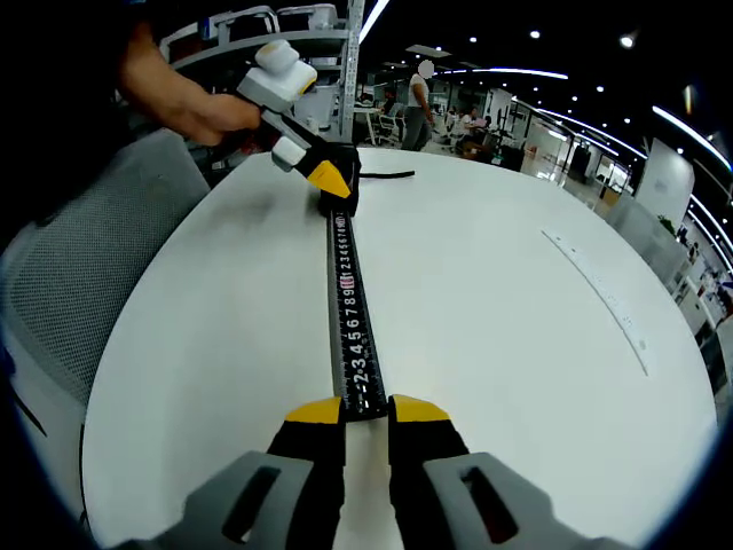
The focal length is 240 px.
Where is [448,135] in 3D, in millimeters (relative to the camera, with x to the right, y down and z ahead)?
(1618, -3083, 4223)

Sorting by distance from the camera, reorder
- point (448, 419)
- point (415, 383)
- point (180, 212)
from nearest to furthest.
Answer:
point (448, 419) → point (415, 383) → point (180, 212)

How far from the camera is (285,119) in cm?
23.2

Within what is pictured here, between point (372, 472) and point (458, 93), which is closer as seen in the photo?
point (372, 472)

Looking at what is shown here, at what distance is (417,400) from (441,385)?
2.16 inches

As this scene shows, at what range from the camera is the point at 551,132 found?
11.952 feet

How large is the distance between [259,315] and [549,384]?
0.771 feet

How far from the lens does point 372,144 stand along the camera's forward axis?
387.8 cm

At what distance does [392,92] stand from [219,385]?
603.3 cm

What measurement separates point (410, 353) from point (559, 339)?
0.497ft

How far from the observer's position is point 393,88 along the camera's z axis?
421.1 cm

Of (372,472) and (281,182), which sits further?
(281,182)

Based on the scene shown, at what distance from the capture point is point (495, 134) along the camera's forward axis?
145.72 inches

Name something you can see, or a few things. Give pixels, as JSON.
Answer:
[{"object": "grey mesh chair", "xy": [104, 264]}]

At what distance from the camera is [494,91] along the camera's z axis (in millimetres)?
3786

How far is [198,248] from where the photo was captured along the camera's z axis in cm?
22.6

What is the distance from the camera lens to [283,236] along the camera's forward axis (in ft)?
0.818

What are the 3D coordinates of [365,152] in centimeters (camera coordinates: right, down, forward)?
(-1.4, -33.5, 56.2)
